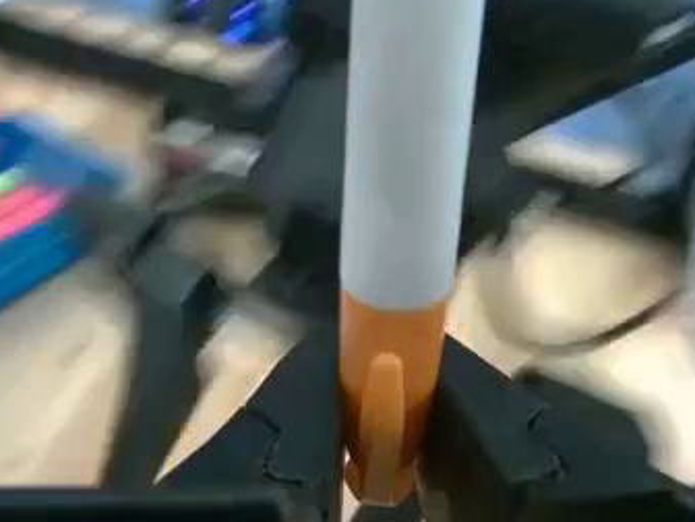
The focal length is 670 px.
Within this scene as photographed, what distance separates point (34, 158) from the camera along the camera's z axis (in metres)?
0.449

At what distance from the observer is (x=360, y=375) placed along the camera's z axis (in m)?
0.082

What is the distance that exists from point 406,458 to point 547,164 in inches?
25.71

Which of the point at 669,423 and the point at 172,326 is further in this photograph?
the point at 669,423

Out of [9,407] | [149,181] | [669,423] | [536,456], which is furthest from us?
[149,181]

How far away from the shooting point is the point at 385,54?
6.5cm

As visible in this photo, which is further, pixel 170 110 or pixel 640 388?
pixel 170 110

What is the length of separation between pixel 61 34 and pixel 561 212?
1.779 feet

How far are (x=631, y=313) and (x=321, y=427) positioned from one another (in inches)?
20.73

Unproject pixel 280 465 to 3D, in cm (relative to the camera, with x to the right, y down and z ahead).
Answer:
(-0.6, 1.9, 6.2)

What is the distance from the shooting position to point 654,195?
0.651 m

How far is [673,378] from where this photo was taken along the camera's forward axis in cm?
49.0

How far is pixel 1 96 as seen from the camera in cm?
57.6

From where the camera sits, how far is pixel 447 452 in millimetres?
80

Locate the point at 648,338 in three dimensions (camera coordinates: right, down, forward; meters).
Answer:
(0.229, 0.059, 0.523)

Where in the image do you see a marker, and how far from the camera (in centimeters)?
[414, 90], 6.6 centimeters

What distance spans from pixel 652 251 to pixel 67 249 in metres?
0.512

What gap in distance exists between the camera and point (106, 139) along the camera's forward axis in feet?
1.843
